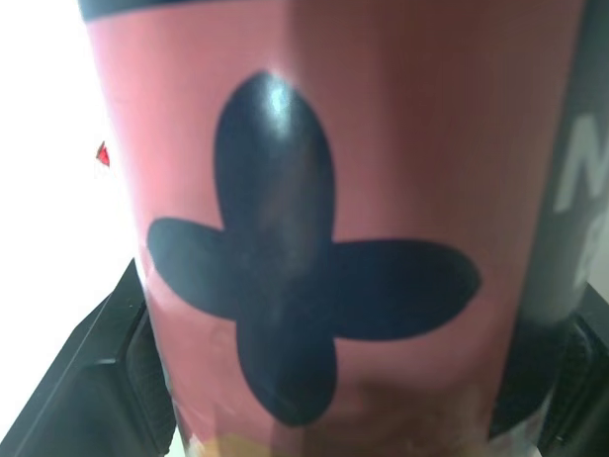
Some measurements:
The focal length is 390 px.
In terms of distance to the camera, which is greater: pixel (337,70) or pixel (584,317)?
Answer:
Pixel (584,317).
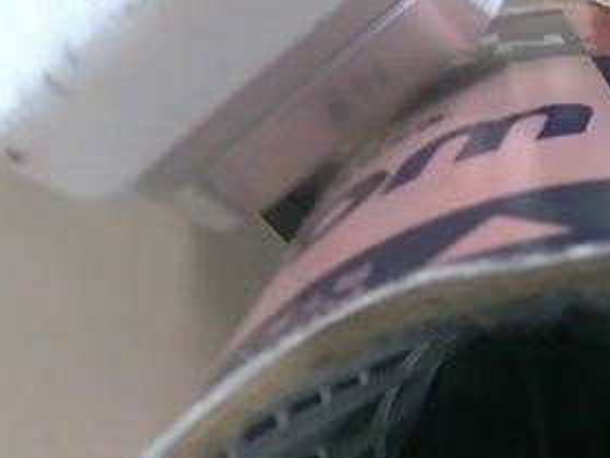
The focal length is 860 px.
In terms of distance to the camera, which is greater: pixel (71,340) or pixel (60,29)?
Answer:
Pixel (71,340).
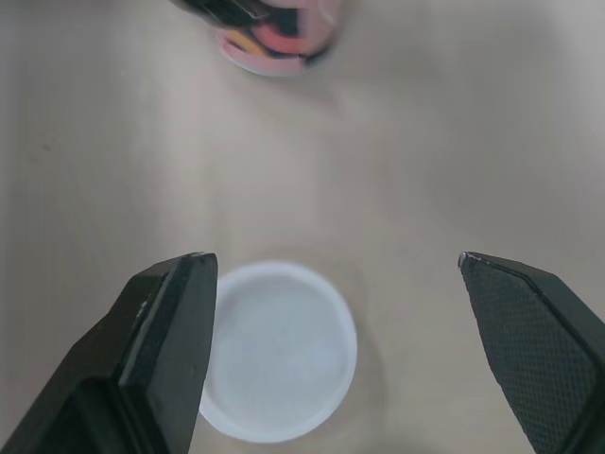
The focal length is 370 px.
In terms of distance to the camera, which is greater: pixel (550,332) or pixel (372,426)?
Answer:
Pixel (372,426).
